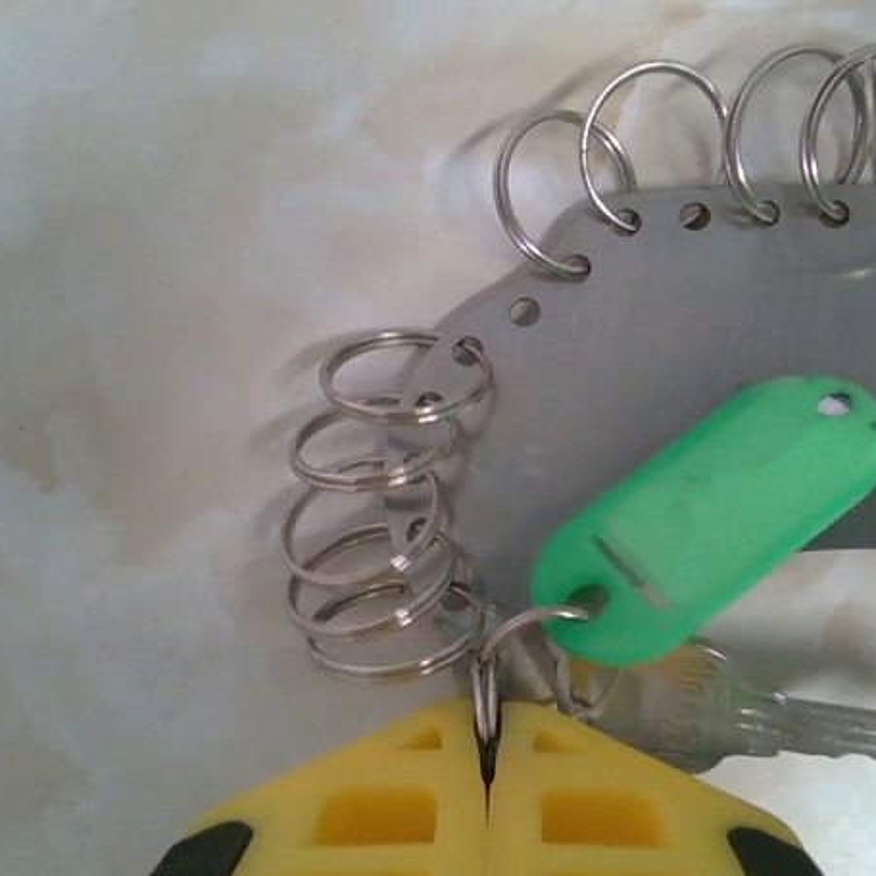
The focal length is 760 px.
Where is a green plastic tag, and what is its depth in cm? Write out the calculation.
Location: (784, 460)
Edges: (554, 636), (869, 395)
Span in the image = sqrt((869 - 554)^2 + (636 - 395)^2) = 397 px
Physical span ≈ 4.9 cm
Depth = focal length * physical span / span in the image = 760 * 4.9 / 397 = 9.4 cm
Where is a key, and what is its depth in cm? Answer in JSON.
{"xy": [684, 709], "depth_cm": 9.7}
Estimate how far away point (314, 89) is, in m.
0.12
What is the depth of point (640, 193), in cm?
11.1
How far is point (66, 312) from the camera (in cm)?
11.8
